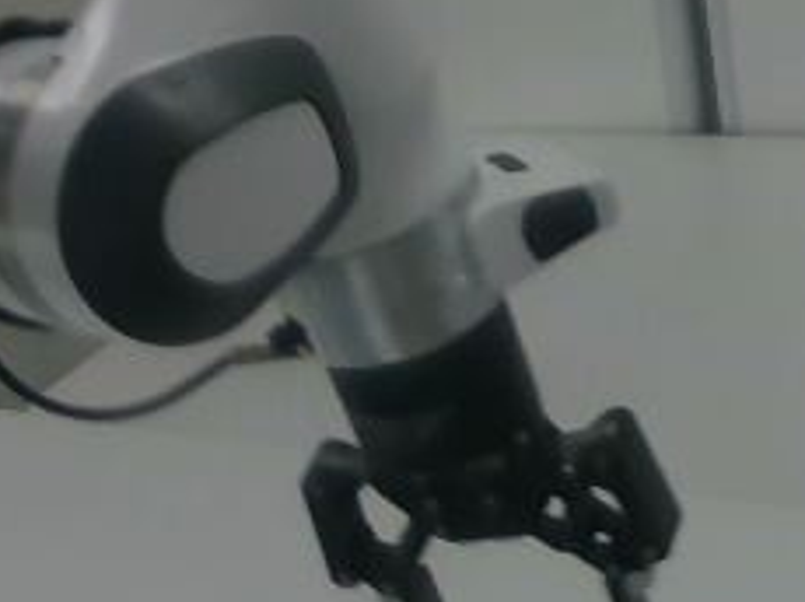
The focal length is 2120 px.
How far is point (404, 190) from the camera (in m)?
0.741
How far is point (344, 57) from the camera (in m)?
0.707
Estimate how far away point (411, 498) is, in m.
0.857
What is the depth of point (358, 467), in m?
0.863
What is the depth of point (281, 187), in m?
0.682
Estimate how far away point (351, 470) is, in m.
0.865
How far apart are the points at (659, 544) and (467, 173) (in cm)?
16.8
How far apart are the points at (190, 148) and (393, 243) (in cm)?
10.7
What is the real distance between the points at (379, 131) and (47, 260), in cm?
12.8
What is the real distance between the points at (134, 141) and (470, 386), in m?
0.182
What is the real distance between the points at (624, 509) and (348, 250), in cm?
15.8
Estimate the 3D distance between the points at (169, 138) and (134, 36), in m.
0.040
